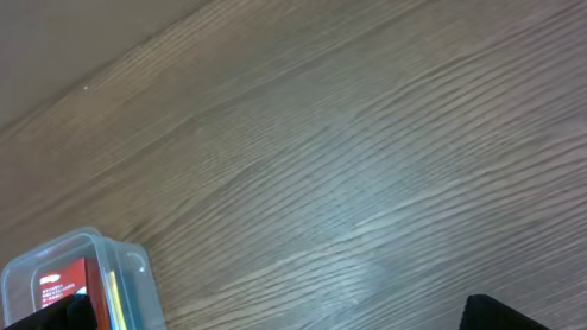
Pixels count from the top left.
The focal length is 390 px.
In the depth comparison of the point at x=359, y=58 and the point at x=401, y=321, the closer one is the point at x=401, y=321.
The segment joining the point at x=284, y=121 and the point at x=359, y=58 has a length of 118 mm.
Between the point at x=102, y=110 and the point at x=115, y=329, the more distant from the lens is the point at x=102, y=110.
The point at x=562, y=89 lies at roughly 411 mm from the camera.
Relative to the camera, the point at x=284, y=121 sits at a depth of 478 mm.
